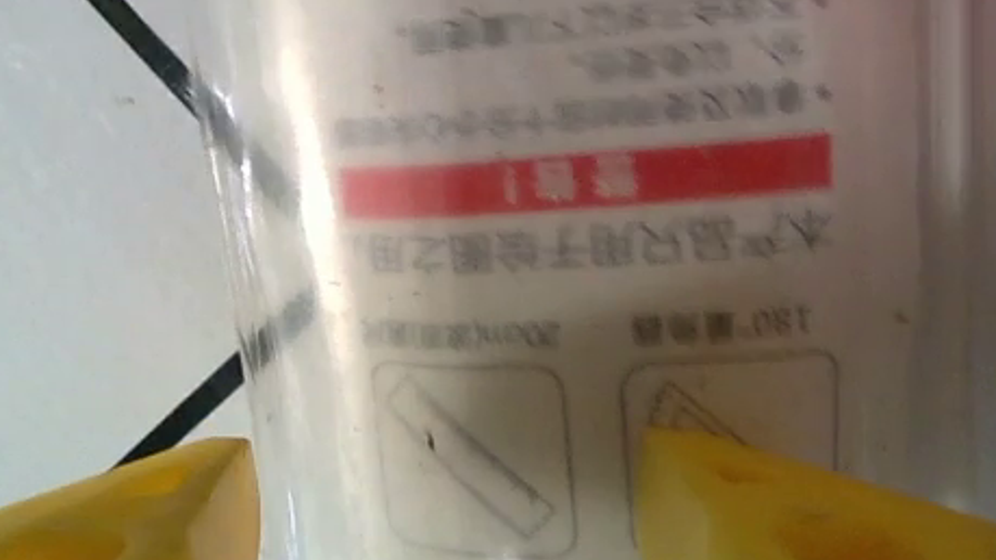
- What planar nudge makes the fingers point straight at the printed card at x=578, y=68 in cm?
- Right by 1.3 centimetres / up by 4.4 centimetres.
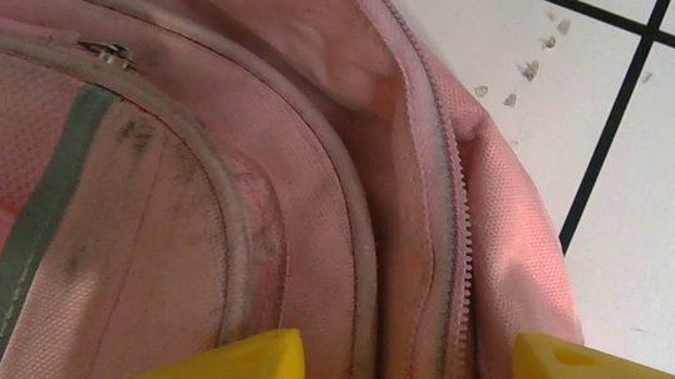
- What planar nudge makes the fingers point straight at the backpack at x=188, y=186 in cm?
- Left by 5.0 centimetres / up by 2.0 centimetres.
